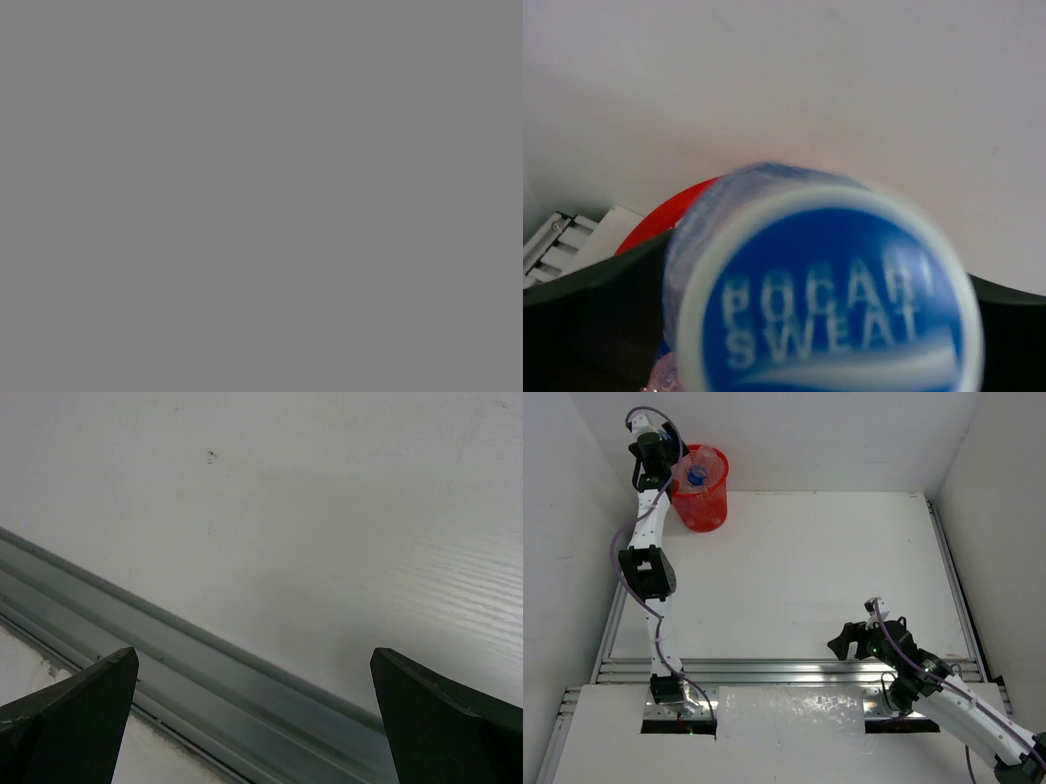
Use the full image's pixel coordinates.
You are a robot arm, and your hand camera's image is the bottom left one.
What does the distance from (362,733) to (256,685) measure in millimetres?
69

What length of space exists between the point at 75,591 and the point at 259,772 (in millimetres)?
209

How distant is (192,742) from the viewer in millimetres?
265

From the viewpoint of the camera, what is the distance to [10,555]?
1.215 ft

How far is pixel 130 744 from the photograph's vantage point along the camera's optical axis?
11.06 inches

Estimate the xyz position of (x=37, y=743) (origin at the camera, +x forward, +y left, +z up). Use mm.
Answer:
(83, 48, -34)

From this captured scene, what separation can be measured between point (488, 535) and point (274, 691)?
14.7 cm

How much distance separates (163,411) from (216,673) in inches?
7.99

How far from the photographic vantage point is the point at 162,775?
0.870 ft

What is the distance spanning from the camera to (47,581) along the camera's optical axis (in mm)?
343

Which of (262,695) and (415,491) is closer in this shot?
(415,491)

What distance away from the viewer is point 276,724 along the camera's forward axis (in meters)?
0.24

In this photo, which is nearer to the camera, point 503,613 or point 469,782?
point 469,782

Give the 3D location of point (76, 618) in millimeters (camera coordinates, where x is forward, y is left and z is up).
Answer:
(323, 154, -25)

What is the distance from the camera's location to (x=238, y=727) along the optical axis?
9.84 inches

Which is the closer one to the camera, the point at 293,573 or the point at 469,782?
the point at 469,782

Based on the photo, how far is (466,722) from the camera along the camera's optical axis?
0.262ft

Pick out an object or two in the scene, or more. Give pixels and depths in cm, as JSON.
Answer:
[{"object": "white table", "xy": [333, 503], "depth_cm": 23.7}]
